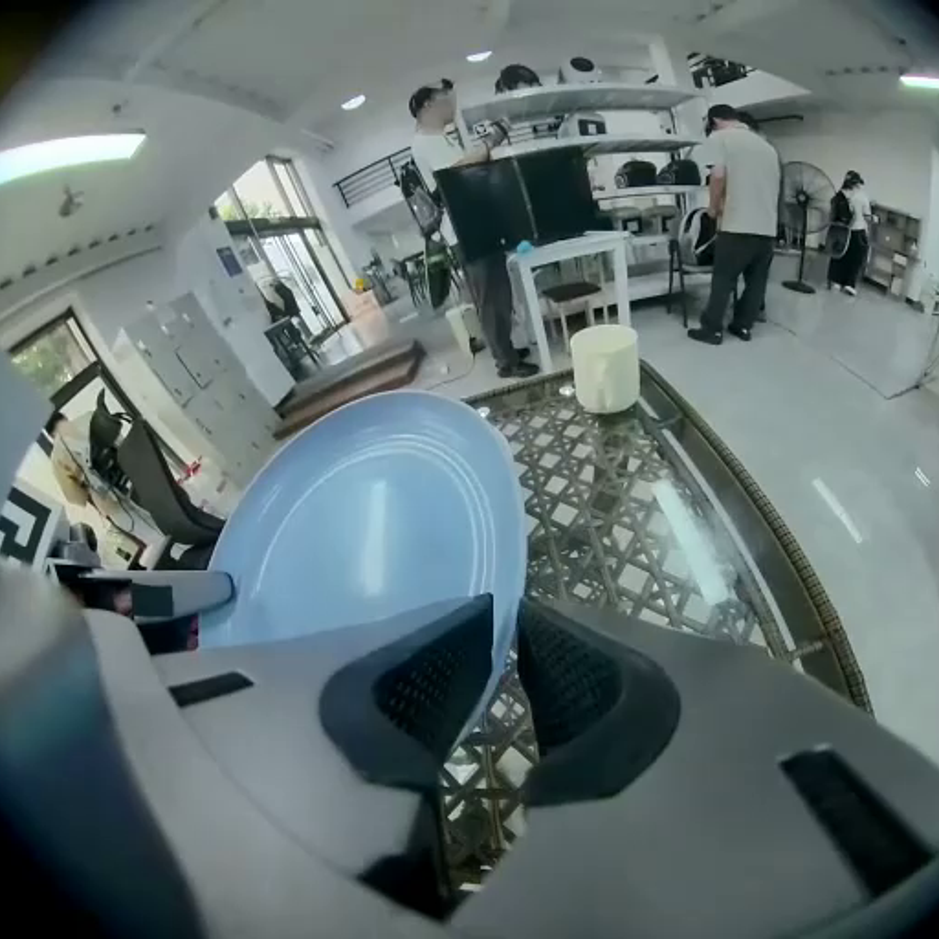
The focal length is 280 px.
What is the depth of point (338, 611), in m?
0.151
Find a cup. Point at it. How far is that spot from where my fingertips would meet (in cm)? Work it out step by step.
Where the fingertips would meet: pixel (493, 593), depth: about 10.7 cm
Cup: pixel (606, 369), depth: about 29.3 cm
Forward = object depth - fingertip depth = 29.3 - 10.7 = 18.6 cm
Right of the fingertips: about 11.4 cm
Down from the fingertips: about -15.9 cm
Straight-line distance = sqrt(forward^2 + right^2 + down^2) = sqrt(18.6^2 + 11.4^2 + (-15.9)^2) = 27.0 cm
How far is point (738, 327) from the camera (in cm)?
145.4
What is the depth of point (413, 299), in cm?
376.3
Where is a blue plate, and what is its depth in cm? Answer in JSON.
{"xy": [365, 525], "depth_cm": 17.6}
